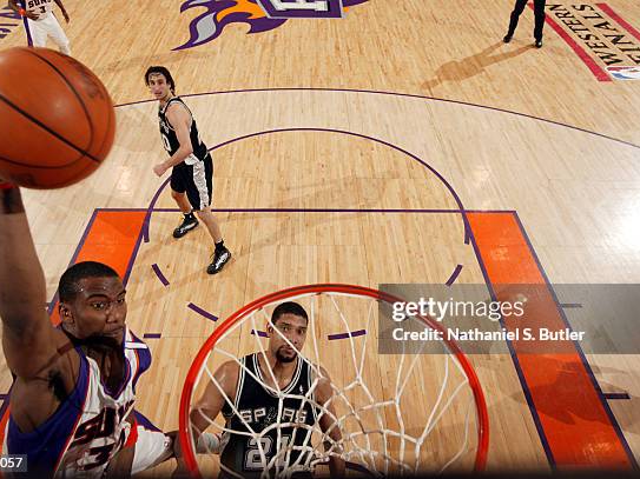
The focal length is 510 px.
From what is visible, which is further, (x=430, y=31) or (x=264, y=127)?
(x=430, y=31)

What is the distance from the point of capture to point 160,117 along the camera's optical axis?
3983 millimetres

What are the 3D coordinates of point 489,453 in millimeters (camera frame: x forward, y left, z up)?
(3288, -1082, -1368)

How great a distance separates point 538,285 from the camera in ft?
14.4

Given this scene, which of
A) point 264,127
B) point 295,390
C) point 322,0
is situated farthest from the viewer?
point 322,0

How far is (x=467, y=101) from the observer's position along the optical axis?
270 inches

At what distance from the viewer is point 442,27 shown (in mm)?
8942

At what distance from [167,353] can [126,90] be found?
15.1ft

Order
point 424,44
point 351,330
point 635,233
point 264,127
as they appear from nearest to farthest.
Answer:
point 351,330
point 635,233
point 264,127
point 424,44

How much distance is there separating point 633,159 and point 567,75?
2.19m

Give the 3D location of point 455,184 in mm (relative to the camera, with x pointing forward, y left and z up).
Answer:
(5437, -1430, 585)

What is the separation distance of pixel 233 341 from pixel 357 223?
178 centimetres

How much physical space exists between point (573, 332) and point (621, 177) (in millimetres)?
2470

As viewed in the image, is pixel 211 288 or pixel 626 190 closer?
pixel 211 288

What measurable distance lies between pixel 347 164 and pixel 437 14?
5.30 meters

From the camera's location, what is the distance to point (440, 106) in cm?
675

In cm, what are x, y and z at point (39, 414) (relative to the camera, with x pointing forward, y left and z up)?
(170, 93, -58)

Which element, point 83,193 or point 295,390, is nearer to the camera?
point 295,390

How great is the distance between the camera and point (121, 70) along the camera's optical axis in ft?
24.5

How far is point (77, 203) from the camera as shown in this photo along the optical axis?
5.09 meters

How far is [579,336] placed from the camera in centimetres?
400

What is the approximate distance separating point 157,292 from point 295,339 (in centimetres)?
179

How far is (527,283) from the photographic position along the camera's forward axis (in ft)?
14.4
